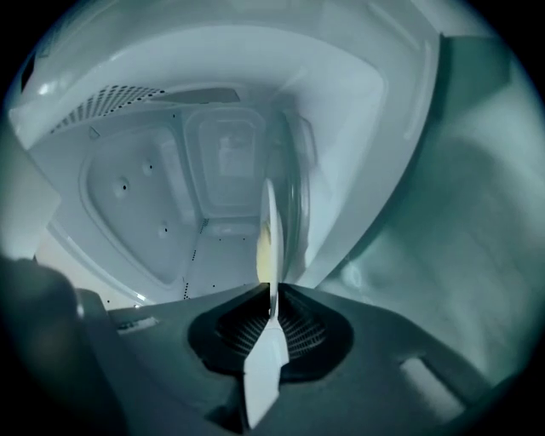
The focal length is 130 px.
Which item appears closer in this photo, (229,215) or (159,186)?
(159,186)

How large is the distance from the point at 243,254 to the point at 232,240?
5.3 cm

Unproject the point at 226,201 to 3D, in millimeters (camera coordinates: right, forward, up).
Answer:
(-121, 315, 47)

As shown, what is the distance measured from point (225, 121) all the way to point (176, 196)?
183 millimetres

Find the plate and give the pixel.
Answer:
(269,224)

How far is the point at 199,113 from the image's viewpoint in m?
0.17

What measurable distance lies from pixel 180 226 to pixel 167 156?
0.500 feet

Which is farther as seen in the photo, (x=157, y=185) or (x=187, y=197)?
(x=187, y=197)

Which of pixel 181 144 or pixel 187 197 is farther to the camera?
pixel 187 197

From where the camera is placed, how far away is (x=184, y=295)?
0.19 metres

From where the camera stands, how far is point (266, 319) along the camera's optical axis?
95mm

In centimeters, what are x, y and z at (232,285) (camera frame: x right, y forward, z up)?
(-8.1, 22.9, -12.9)

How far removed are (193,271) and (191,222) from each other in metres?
0.12

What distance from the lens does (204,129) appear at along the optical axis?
19.1 cm

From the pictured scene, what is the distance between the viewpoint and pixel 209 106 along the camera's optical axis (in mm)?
160

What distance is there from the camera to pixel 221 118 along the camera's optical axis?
18.2 cm

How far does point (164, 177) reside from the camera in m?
0.20

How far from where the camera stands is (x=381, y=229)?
0.258 ft
